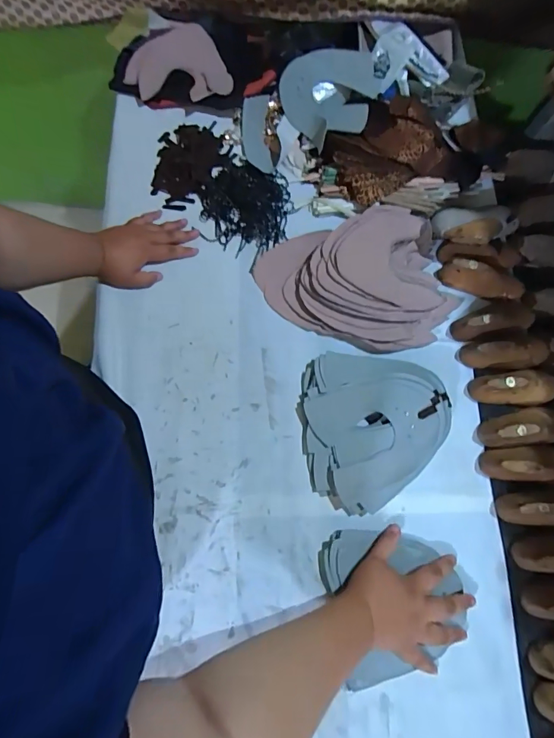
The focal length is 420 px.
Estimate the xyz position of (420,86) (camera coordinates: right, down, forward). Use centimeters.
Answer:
(26.4, -52.6, 70.6)

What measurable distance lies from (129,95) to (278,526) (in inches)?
30.73

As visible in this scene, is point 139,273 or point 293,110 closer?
point 139,273

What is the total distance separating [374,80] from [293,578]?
817 millimetres

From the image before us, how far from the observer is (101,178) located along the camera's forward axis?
1.196 meters

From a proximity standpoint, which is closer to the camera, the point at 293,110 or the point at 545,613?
the point at 545,613

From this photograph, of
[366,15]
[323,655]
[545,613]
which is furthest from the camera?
[366,15]

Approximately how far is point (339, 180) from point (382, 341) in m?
0.283

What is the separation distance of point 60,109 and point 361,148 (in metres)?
0.823

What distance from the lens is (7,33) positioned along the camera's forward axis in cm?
76.5

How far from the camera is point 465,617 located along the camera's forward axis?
0.604m

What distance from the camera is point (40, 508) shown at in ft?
0.862

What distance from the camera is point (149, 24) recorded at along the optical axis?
72.4 cm

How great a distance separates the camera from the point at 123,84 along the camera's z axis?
0.695m

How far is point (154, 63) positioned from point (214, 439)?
0.688 m

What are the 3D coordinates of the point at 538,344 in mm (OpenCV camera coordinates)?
(405, -48, 663)

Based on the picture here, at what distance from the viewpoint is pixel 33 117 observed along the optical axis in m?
0.994

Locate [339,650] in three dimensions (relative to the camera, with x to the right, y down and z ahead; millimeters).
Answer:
(64, 282, 488)

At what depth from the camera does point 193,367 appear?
64.1 cm

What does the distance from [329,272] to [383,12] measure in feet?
1.751

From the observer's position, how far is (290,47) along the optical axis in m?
0.677

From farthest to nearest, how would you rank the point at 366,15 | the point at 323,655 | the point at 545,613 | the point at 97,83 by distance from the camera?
the point at 97,83
the point at 366,15
the point at 545,613
the point at 323,655

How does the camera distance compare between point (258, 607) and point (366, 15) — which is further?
point (366, 15)
